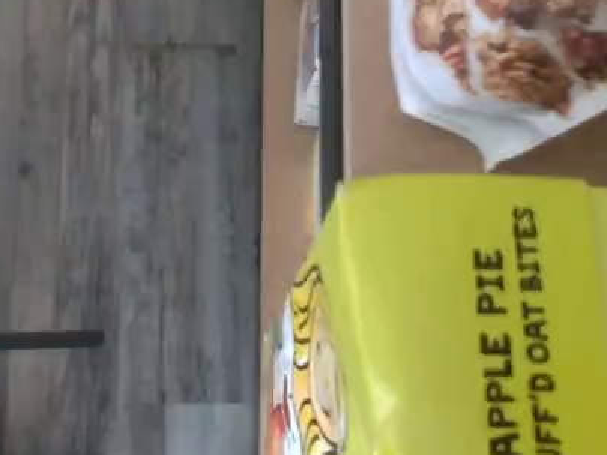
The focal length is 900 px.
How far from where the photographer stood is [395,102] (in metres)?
0.30

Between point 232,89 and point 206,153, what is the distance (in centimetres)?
8.5

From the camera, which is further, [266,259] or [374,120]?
[266,259]

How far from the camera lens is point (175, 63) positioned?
1.07 meters

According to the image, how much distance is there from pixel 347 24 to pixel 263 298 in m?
0.65

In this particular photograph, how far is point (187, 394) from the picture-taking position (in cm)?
97.2

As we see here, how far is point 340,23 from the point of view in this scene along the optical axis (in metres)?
0.32

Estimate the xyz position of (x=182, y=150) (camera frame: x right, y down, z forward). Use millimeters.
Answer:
(-140, -89, 1041)

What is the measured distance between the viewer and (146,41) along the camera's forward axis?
107.0cm

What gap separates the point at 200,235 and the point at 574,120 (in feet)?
2.60

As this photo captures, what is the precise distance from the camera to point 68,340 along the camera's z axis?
3.200 ft

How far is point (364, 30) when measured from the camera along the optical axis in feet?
1.01

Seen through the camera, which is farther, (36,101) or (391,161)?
(36,101)

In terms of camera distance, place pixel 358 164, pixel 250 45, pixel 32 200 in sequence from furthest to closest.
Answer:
1. pixel 250 45
2. pixel 32 200
3. pixel 358 164

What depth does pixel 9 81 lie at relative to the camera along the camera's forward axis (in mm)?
1044

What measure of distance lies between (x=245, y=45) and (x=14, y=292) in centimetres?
39.3

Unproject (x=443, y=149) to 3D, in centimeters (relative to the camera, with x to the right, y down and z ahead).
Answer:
(4.5, -2.5, 29.9)

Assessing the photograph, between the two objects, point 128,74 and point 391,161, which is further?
point 128,74

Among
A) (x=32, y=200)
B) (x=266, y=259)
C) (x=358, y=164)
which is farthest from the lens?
(x=32, y=200)

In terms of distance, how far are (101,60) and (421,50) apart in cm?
84.2

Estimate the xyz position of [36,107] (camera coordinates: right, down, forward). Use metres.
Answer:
(-0.308, -0.139, 1.039)

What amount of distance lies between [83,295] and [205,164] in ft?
0.67

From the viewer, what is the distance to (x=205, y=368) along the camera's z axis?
981mm
